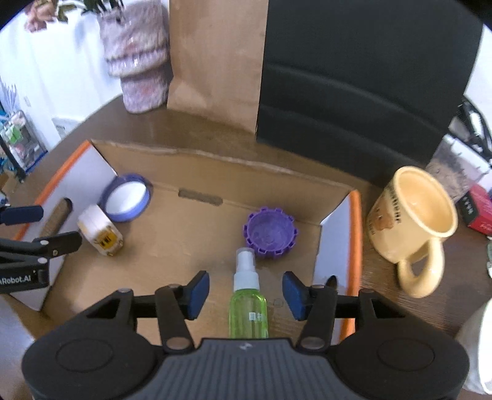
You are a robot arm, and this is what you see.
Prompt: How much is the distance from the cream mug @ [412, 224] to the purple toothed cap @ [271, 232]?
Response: 143 mm

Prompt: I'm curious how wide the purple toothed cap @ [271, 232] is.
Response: 54 mm

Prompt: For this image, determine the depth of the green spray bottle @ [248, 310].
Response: 173 mm

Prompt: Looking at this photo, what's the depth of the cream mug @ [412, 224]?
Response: 179 mm

